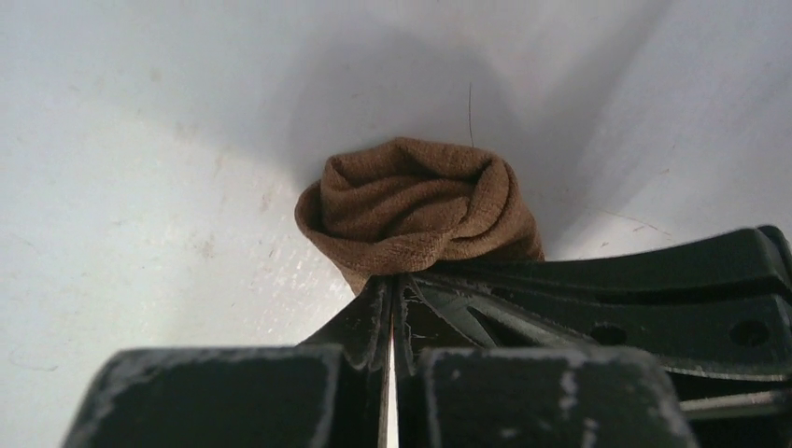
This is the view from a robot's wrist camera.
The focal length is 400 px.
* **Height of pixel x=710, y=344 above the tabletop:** 3 in
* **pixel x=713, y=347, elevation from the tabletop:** 3 in
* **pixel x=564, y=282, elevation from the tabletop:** 2 in
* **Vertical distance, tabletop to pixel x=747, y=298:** 3 in
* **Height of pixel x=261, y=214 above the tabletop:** 0 in
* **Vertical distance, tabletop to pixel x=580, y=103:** 0 in
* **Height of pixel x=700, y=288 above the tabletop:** 3 in
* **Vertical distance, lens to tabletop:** 4 in
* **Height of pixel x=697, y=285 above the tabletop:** 3 in
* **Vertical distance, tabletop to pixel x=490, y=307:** 2 in
